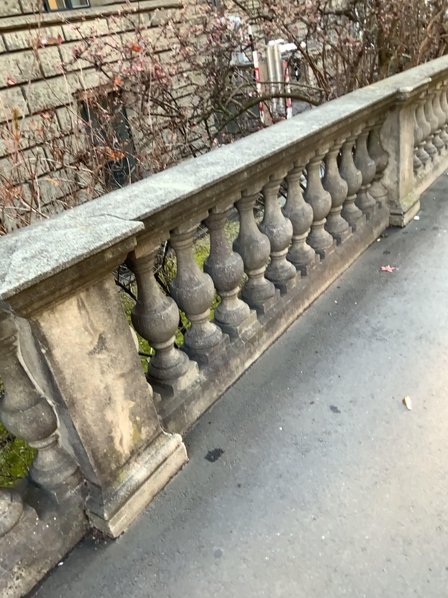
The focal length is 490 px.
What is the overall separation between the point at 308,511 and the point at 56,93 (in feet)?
7.35

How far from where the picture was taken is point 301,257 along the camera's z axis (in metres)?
2.99

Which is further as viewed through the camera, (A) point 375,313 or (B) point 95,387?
(A) point 375,313

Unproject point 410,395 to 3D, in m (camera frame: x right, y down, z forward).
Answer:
(0.84, 0.46, 2.21)

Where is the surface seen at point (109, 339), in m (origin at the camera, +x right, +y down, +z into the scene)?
(-0.39, 0.16, 1.68)

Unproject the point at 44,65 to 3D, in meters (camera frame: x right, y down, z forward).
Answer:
(-0.98, -1.25, 2.70)

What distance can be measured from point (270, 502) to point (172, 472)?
1.35ft

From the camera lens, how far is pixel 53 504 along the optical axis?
1.71 m

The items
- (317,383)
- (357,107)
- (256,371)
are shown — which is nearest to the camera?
(317,383)

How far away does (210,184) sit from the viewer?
1993mm

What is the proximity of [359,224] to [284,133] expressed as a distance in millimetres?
1256

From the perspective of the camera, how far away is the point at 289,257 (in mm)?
2881

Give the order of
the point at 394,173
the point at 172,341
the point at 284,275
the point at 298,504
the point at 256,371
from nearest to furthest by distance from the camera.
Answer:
1. the point at 298,504
2. the point at 172,341
3. the point at 256,371
4. the point at 284,275
5. the point at 394,173

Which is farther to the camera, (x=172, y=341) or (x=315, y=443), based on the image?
(x=172, y=341)

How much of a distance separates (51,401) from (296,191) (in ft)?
6.09

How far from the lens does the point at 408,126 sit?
4176mm

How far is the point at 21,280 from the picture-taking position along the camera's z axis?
50.3 inches

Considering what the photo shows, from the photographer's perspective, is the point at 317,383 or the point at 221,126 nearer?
the point at 317,383

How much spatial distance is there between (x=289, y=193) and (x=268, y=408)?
1234 millimetres

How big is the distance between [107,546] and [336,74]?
148 inches

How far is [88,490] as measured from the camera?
1.76 metres

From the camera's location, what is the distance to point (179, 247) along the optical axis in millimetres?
2047

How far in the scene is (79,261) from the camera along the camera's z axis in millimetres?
1411
